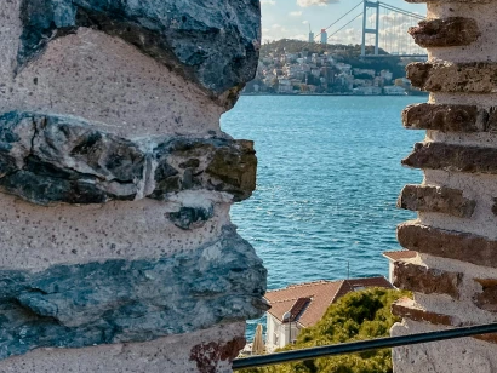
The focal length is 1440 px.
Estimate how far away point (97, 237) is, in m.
2.19
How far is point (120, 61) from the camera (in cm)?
219.7
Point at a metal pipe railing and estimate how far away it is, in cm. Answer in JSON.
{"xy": [398, 342], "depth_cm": 248.0}
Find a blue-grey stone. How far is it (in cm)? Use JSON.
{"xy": [156, 26], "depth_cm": 219.0}
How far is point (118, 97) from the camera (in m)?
2.19
